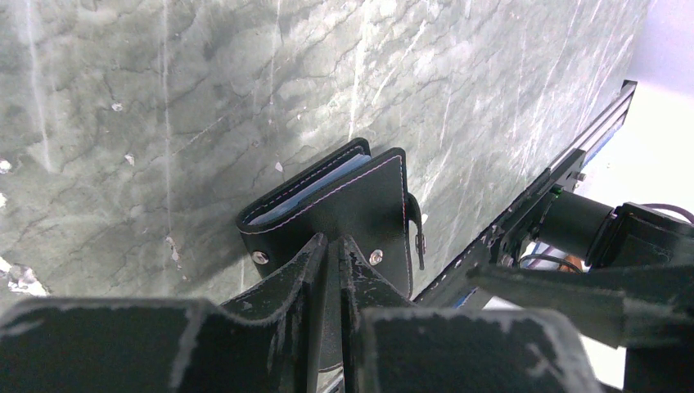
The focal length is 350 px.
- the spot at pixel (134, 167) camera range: 105 mm
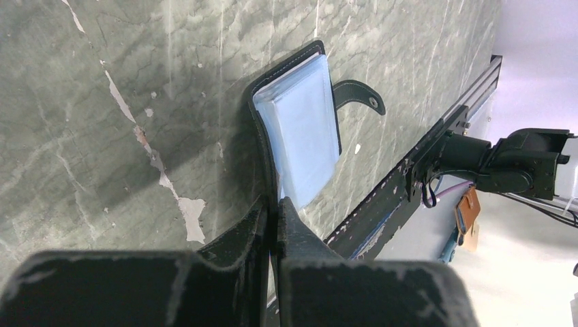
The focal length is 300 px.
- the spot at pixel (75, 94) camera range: 121 mm
